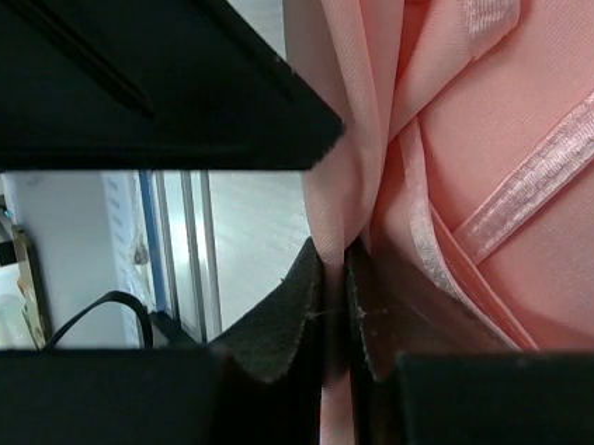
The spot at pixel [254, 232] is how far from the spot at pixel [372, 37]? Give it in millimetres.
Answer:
104 millimeters.
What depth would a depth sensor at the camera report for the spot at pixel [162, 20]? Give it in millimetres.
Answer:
94 millimeters.
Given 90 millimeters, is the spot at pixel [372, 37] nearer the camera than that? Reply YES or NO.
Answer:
NO.
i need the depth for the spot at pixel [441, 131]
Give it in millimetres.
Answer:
117 millimeters.
